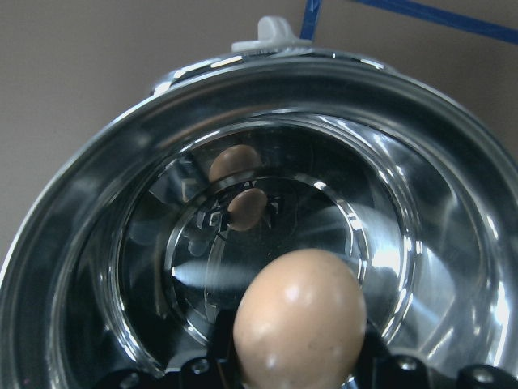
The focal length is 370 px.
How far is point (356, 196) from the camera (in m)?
0.249
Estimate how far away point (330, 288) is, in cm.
12.5
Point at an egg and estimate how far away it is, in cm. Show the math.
Location: (300, 325)
Opposite edges: (235, 318), (366, 318)
Apparent span = 366 - 235 = 131 px
Actual span ~ 4.6 cm
Depth = focal length * actual span / apparent span = 370 * 4.6 / 131 = 13.0 cm
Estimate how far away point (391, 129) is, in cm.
17.2
